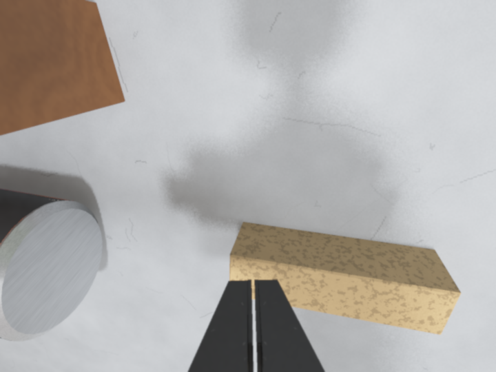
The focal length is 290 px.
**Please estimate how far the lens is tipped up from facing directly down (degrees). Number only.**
28

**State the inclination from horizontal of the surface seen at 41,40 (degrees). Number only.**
90

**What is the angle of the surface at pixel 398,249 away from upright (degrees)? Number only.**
0

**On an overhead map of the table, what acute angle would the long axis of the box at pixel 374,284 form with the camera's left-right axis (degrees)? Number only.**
2

